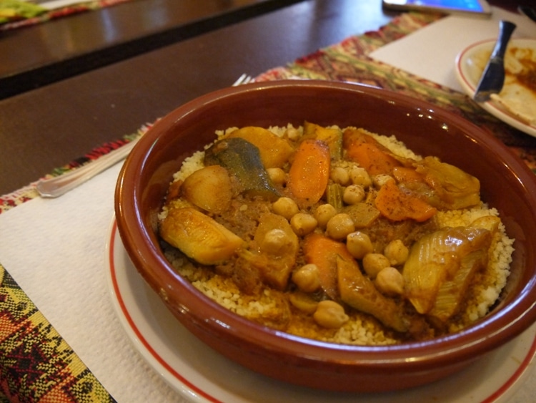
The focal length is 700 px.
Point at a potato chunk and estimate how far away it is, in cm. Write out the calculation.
Pixel: (199, 235)
Opposite edges: (163, 220), (234, 251)
Apparent size = √((234 - 163)² + (251 - 220)²) = 77 px
True size ≈ 3.9 cm
Distance = focal length · true size / apparent size = 700 · 3.9 / 77 = 35.5 cm
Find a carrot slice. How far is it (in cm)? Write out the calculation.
Pixel: (309, 172)
Opposite edges: (303, 205), (316, 139)
Apparent size = √((316 - 303)² + (205 - 139)²) = 67 px
True size ≈ 3.8 cm
Distance = focal length · true size / apparent size = 700 · 3.8 / 67 = 39.7 cm
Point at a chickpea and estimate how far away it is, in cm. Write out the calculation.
Pixel: (330, 314)
Opposite edges: (315, 311), (347, 320)
Apparent size = √((347 - 315)² + (320 - 311)²) = 33 px
True size ≈ 1.5 cm
Distance = focal length · true size / apparent size = 700 · 1.5 / 33 = 31.8 cm
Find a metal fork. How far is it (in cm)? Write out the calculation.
Pixel: (96, 166)
Opposite edges: (40, 194), (252, 78)
Apparent size = √((252 - 40)² + (194 - 78)²) = 242 px
True size ≈ 14.9 cm
Distance = focal length · true size / apparent size = 700 · 14.9 / 242 = 43.1 cm
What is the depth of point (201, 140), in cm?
42.3
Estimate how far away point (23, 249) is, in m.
0.384
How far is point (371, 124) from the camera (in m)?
0.445
